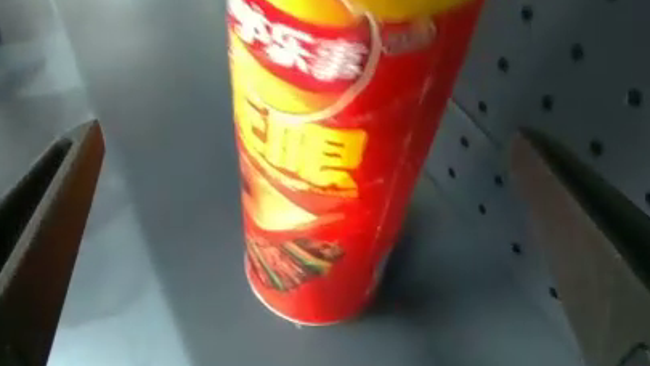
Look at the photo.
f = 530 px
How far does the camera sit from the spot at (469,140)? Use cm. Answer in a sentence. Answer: The spot at (469,140) sits about 26.0 centimeters away.
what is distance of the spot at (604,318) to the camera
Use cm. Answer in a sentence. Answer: The spot at (604,318) sits about 9.2 centimeters away.
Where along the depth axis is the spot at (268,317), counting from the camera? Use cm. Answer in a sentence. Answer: That's 25.3 centimeters.
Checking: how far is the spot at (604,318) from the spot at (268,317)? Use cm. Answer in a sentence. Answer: I'd say 18.2 centimeters.
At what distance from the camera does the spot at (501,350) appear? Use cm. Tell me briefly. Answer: 24.8 centimeters, roughly.
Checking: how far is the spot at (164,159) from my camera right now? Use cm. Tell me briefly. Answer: Roughly 29.4 centimeters from the viewpoint.
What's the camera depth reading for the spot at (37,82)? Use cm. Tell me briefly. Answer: 31.8 centimeters.
